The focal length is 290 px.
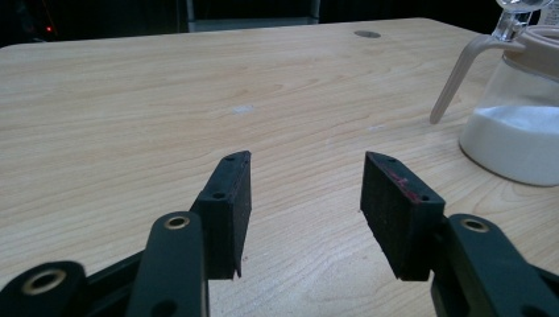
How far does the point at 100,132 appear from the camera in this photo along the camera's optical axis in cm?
23.4

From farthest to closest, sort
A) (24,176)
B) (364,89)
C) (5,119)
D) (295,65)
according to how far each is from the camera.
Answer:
(295,65) → (364,89) → (5,119) → (24,176)

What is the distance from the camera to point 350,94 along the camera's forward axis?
318 millimetres

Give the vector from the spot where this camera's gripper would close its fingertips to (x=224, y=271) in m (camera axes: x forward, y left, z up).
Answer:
(-0.036, 0.024, -0.023)

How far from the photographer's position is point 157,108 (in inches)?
10.57

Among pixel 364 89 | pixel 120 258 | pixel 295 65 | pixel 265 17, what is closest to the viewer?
pixel 120 258

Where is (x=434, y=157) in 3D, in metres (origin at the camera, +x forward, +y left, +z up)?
(0.233, -0.126, 0.001)

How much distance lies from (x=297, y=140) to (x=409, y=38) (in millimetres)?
410

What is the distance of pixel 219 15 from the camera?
62.40 inches

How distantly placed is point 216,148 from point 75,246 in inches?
4.32

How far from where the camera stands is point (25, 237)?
154 millimetres

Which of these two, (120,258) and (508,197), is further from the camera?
(508,197)

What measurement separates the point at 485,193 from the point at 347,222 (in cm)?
11.0

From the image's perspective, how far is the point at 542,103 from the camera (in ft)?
0.602

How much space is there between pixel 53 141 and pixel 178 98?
4.37 inches

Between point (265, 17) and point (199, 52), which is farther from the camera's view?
point (265, 17)

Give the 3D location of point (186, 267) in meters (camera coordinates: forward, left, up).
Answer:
(0.054, 0.018, -0.021)

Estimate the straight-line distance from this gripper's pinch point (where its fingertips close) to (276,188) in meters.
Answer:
0.083

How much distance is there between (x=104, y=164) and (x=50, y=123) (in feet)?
0.278

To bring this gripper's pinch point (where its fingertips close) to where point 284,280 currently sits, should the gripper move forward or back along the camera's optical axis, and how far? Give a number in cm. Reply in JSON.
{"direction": "forward", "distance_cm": 2.9}

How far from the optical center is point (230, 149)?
0.738ft

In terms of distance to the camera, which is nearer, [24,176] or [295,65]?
[24,176]

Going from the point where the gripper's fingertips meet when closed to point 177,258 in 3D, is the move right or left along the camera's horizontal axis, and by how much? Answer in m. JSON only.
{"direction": "left", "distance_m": 0.030}

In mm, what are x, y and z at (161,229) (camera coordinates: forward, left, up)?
(65, 27, -16)

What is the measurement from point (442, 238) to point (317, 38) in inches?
18.39

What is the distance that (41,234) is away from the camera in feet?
0.512

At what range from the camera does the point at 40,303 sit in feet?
0.159
